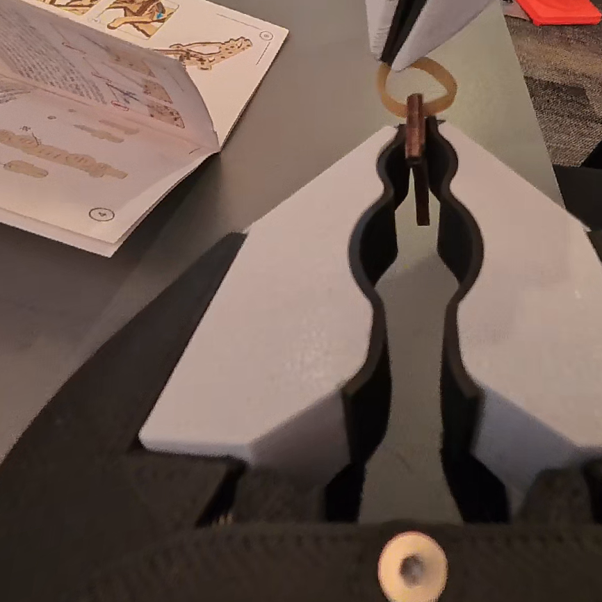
Measured from the camera, the open instruction booklet seen at (x=2, y=94) is 210 mm away.
The camera's distance to point (x=272, y=131) comes out to 244 mm.
Point (x=489, y=209) sits deeper in the scene than point (x=143, y=552), by 33 mm.
